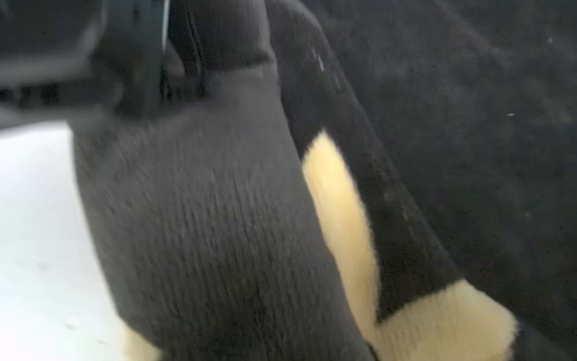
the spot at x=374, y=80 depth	20.5 cm
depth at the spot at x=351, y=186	16.6 cm
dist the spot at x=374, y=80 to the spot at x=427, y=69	3.1 cm
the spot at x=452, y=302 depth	15.1 cm
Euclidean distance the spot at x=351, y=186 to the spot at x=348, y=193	0.3 cm
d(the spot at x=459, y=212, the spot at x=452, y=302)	5.0 cm
